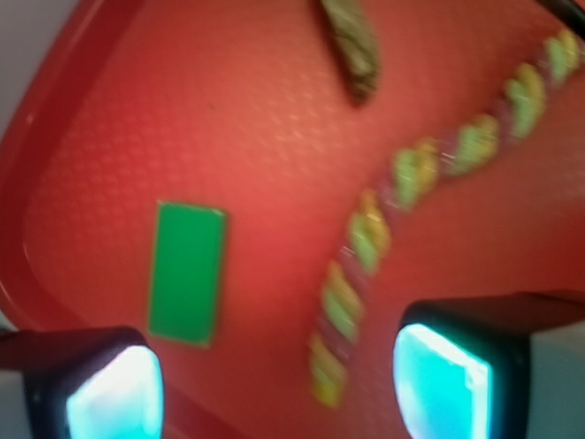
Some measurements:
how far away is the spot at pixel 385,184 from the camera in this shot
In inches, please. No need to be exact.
Around 5 in.
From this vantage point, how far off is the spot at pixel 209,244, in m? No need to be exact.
The depth is 0.14 m.
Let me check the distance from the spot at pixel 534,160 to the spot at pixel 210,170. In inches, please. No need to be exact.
6 in
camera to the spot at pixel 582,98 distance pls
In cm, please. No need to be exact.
I'd say 13 cm.
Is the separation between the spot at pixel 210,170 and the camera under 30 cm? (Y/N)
Y
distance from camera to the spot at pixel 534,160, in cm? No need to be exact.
I'd say 13 cm.
